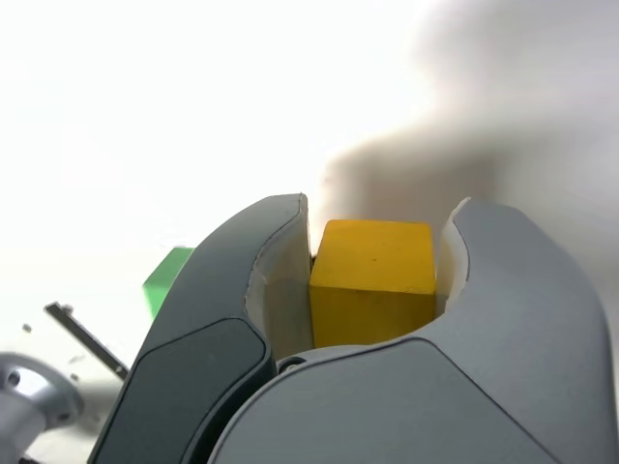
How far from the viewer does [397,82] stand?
0.542ft

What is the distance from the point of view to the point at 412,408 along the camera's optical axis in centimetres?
5.3

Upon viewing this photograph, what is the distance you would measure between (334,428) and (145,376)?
3.6 cm

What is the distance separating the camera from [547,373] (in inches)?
2.17

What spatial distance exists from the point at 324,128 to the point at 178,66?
0.08m

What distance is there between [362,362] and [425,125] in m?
0.14

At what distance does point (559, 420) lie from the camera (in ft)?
0.16

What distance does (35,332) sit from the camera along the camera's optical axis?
33.0 cm

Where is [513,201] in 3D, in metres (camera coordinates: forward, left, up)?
(0.183, -0.101, 0.015)

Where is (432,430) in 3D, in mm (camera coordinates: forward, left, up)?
(50, -17, -27)

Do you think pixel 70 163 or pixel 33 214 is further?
pixel 33 214

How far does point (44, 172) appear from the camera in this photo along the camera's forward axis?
23.2 cm

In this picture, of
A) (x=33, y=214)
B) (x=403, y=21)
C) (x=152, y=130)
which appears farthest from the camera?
(x=33, y=214)

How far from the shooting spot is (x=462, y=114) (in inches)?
6.57

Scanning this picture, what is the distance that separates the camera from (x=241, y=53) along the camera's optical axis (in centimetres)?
17.2

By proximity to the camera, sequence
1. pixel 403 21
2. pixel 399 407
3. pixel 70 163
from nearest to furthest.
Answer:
pixel 399 407 < pixel 403 21 < pixel 70 163

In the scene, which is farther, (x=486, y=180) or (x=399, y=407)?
(x=486, y=180)

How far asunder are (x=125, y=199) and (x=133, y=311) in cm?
10.1

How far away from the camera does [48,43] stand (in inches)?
7.37

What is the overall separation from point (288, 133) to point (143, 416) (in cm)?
15.0

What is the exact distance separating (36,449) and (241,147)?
0.52 metres

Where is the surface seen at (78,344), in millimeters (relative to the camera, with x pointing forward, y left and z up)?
(327, 199, -98)
